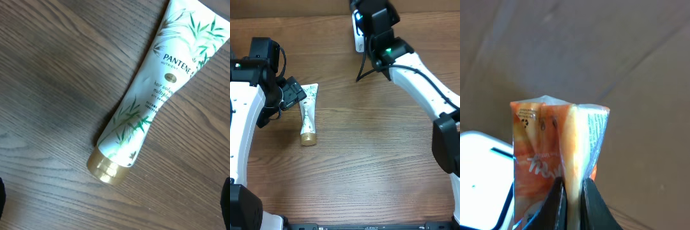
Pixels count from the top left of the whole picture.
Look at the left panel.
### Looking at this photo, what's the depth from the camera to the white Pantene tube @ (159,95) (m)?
0.202

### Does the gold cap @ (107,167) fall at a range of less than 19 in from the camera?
yes

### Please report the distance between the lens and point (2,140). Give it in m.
0.254

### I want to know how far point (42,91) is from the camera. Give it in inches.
9.4

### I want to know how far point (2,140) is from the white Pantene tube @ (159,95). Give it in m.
0.198

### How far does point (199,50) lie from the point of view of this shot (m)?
0.206

